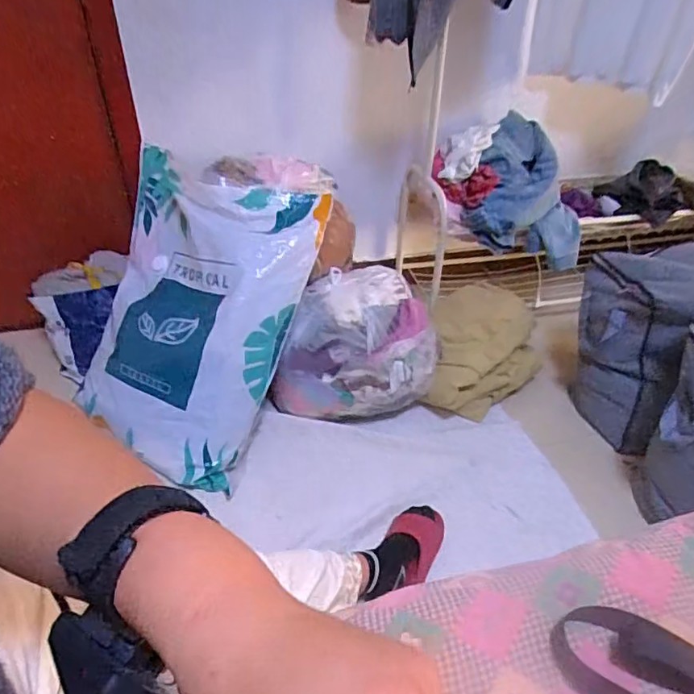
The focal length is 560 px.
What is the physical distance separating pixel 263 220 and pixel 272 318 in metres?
0.204

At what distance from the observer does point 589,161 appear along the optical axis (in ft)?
5.637

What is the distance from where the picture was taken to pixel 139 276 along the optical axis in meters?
1.314

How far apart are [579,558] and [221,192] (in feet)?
3.129

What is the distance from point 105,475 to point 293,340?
93.1 cm

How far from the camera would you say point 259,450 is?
1.367 metres

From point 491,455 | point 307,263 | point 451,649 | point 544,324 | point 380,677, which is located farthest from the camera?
point 544,324

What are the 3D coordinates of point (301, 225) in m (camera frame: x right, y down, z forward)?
(-0.092, -0.237, 1.150)

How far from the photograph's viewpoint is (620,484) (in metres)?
1.301

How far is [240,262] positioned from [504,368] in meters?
0.671

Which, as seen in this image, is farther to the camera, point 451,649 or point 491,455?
point 491,455

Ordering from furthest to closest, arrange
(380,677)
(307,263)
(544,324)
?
(544,324) → (307,263) → (380,677)

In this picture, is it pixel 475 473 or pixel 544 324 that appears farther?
pixel 544 324

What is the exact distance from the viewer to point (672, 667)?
44.4cm

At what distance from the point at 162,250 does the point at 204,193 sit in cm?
19.2

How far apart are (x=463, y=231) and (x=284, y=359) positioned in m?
0.587

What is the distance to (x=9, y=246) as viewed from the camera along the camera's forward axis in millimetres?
1588

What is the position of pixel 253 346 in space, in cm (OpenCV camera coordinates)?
(-18.9, 0.2, 113.8)

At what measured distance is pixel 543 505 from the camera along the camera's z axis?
1189 millimetres

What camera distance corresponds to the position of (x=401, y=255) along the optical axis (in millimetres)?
1742

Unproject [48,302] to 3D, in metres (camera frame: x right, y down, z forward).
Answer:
(-0.719, -0.101, 1.370)

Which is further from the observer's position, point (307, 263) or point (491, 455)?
point (491, 455)

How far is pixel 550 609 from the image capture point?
47.3 centimetres
